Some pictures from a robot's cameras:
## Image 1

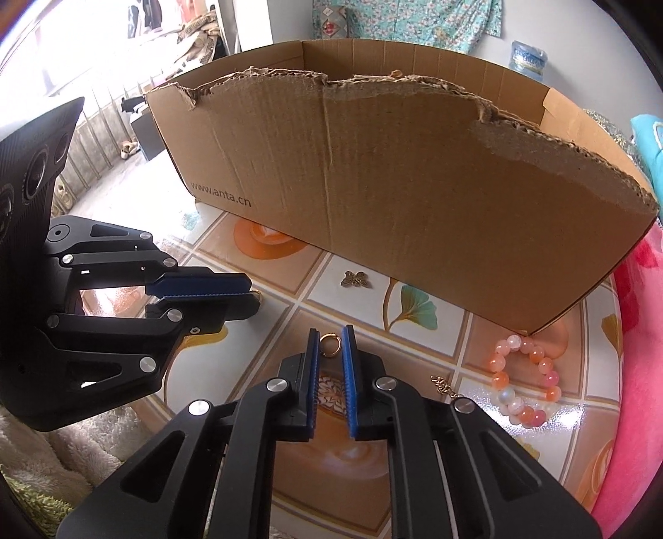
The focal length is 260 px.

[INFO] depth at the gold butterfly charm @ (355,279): 5.9 inches
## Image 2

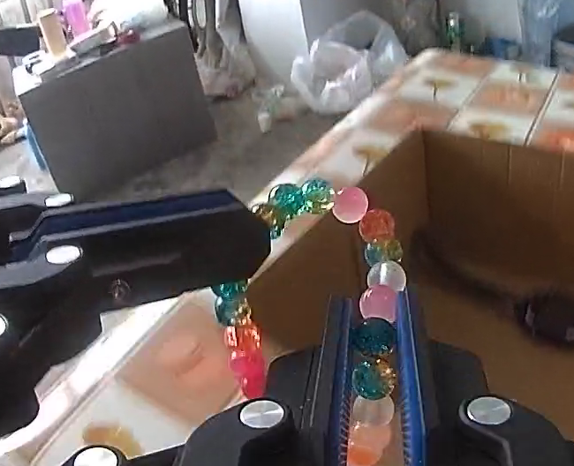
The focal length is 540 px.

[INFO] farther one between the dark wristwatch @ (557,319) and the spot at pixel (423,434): the dark wristwatch @ (557,319)
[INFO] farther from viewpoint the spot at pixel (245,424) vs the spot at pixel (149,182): the spot at pixel (149,182)
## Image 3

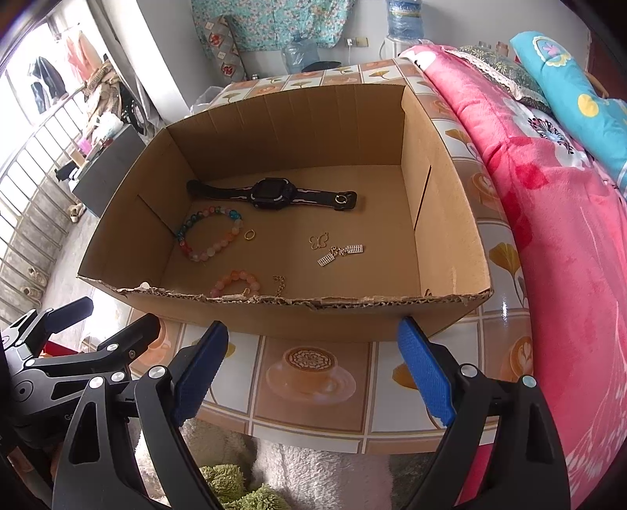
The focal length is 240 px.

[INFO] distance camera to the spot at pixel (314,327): 5.7 inches
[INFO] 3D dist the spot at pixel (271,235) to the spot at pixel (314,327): 5.5 inches
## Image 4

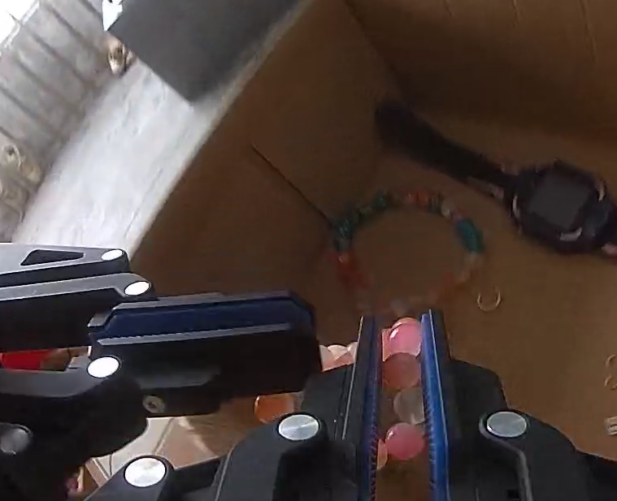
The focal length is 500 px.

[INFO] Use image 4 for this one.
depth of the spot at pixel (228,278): 11.0 inches
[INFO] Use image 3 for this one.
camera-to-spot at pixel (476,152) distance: 10.1 inches
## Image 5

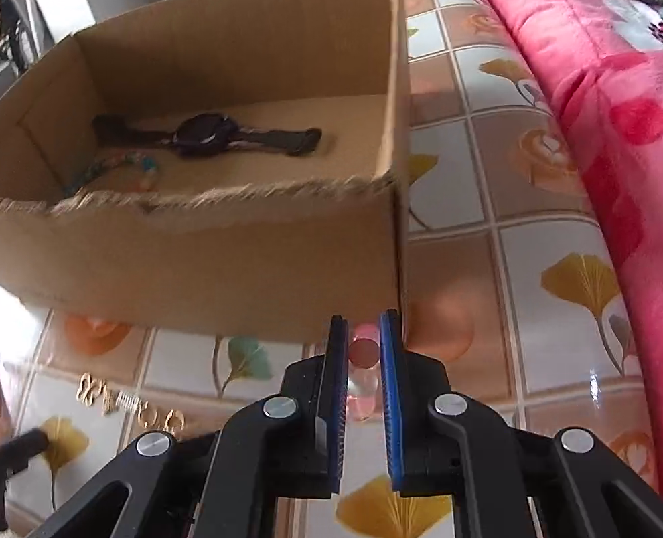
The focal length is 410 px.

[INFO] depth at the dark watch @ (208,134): 11.6 inches
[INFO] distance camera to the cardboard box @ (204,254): 5.6 inches
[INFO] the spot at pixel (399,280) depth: 5.5 inches
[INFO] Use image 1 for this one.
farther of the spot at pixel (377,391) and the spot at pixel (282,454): the spot at pixel (282,454)
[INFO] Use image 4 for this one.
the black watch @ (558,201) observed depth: 8.8 inches
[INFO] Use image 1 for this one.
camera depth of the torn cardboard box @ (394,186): 3.8 inches
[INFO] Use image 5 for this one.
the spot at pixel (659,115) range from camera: 7.7 inches
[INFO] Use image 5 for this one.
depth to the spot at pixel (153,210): 4.8 inches
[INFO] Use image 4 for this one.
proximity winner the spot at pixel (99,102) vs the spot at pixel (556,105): the spot at pixel (556,105)
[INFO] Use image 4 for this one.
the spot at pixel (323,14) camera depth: 10.0 inches
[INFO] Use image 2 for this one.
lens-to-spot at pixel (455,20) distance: 73.5 inches
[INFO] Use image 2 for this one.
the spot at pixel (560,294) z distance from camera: 14.1 inches
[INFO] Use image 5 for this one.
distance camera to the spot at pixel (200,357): 8.3 inches
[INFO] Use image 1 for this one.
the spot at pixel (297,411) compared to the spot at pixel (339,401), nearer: the spot at pixel (297,411)
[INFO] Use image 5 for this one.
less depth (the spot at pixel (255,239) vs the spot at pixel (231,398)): the spot at pixel (255,239)
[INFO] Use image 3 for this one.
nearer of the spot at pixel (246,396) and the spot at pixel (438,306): the spot at pixel (438,306)
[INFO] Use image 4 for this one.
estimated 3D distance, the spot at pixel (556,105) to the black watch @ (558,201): 2.2 inches
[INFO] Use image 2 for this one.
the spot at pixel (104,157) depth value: 62.8 inches
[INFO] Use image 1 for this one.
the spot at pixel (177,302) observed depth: 4.1 inches
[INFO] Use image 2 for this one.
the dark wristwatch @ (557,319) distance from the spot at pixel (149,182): 57.0 inches
